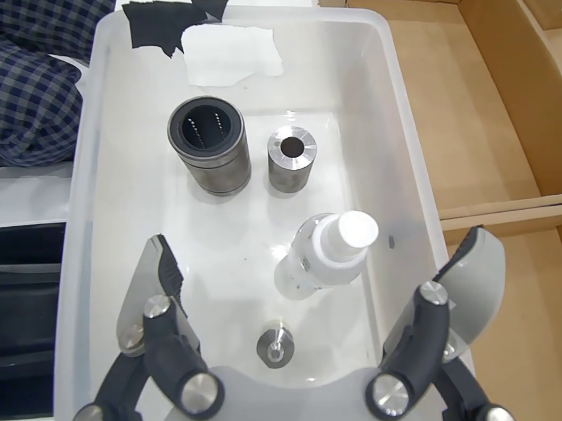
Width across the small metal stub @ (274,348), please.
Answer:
0.9 inches.
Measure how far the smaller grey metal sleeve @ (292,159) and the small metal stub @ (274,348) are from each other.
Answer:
5.2 inches.
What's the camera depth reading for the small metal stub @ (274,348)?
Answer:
6.3 inches.
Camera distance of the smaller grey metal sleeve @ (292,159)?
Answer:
7.6 inches.
